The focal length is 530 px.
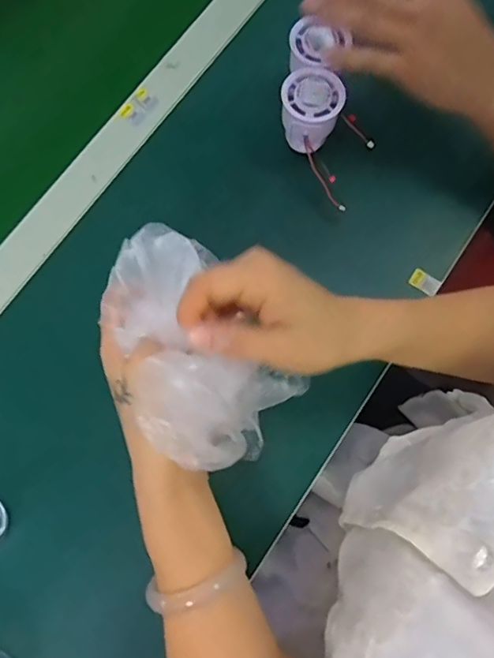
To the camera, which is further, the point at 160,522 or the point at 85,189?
the point at 85,189

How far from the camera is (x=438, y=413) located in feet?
1.66

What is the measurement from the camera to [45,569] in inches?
16.58

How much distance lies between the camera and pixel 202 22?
1.741ft

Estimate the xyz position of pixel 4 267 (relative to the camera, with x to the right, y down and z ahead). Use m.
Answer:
(-0.209, -0.053, 0.456)

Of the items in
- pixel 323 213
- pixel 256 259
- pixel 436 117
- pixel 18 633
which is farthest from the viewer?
pixel 323 213

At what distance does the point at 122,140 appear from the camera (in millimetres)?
497

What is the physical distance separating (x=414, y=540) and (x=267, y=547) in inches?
6.94

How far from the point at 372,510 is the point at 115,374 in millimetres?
177

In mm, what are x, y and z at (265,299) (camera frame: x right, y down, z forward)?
(10, -16, 281)

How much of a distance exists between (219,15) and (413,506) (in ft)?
1.63

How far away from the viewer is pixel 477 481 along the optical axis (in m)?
0.26

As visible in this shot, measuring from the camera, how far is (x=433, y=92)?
435 mm

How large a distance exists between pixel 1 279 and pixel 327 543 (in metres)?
0.37

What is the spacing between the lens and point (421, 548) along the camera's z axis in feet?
0.85

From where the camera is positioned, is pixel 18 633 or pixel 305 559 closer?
pixel 18 633

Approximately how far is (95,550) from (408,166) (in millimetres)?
426

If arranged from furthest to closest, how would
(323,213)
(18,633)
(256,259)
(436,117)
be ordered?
(323,213)
(436,117)
(18,633)
(256,259)

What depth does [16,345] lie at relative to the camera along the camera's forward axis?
457 millimetres

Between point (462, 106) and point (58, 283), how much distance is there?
0.37 metres

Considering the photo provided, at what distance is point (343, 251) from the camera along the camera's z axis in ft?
1.70

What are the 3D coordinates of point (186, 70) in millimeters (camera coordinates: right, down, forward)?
(-59, -251, 514)
